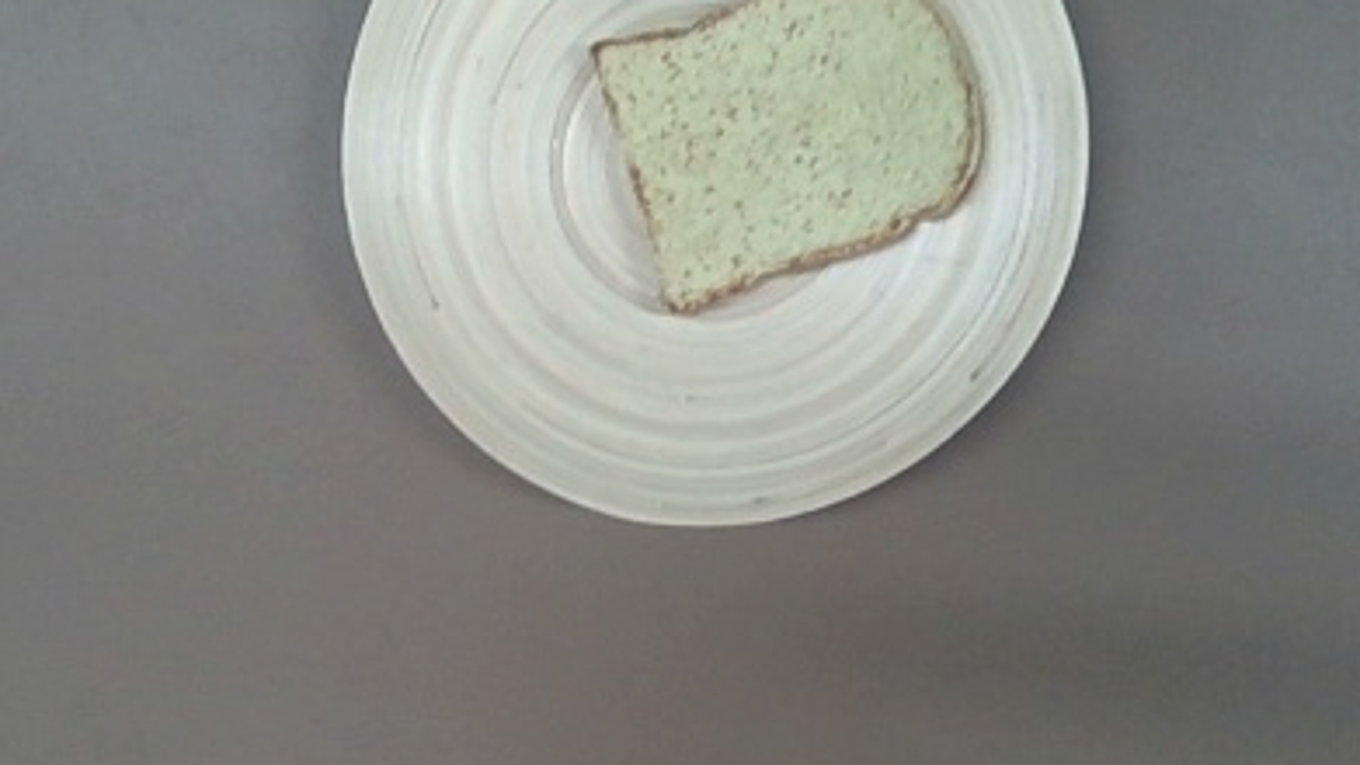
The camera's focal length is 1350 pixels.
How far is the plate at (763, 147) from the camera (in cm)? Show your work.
Actual size: about 30.0 cm
Edge pixels: (346, 147), (1086, 147)
Size in the image = 1086 - 346 = 740 px
Depth = focal length * actual size / size in the image = 1350 * 30.0 / 740 = 54.7 cm
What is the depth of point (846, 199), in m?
0.552
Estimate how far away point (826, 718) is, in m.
0.622
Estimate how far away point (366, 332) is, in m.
0.609
